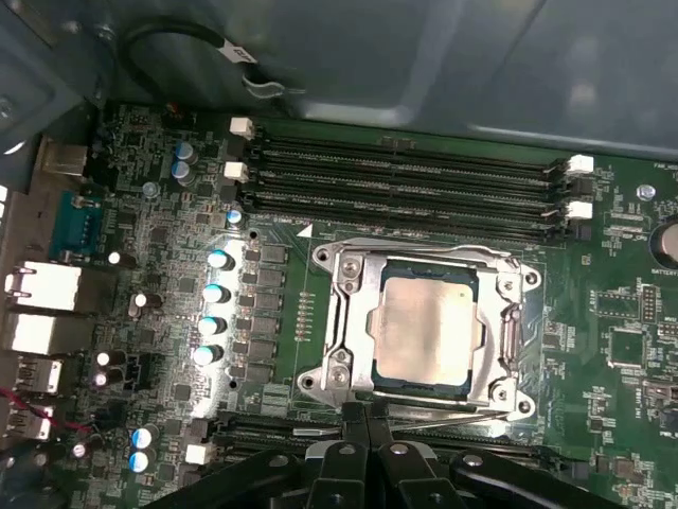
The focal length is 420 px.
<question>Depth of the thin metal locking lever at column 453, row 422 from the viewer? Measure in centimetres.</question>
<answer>18 centimetres</answer>
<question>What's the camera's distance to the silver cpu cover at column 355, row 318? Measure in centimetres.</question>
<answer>18 centimetres</answer>
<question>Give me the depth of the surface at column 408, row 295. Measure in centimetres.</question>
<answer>18 centimetres</answer>
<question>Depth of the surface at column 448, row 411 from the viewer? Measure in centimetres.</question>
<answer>18 centimetres</answer>
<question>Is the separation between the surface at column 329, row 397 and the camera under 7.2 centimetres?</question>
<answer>no</answer>
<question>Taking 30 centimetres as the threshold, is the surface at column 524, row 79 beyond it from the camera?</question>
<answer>no</answer>
